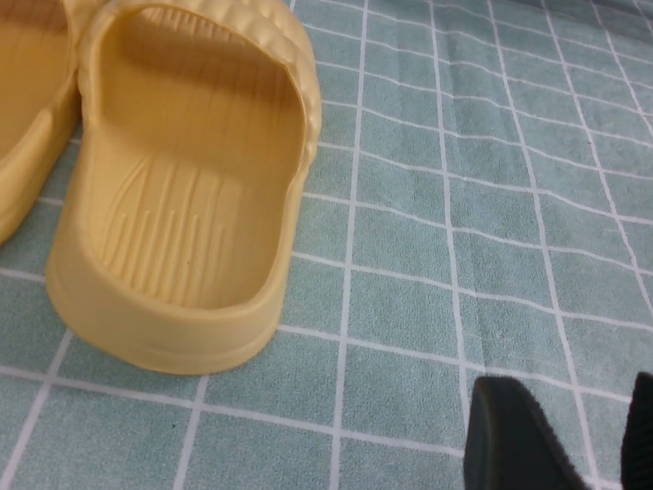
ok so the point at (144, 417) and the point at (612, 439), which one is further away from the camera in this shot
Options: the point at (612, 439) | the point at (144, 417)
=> the point at (612, 439)
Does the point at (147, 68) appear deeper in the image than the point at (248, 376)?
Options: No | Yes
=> Yes
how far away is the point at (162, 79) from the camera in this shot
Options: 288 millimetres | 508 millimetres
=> 288 millimetres
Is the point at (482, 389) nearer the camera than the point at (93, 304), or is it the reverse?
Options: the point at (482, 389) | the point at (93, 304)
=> the point at (482, 389)
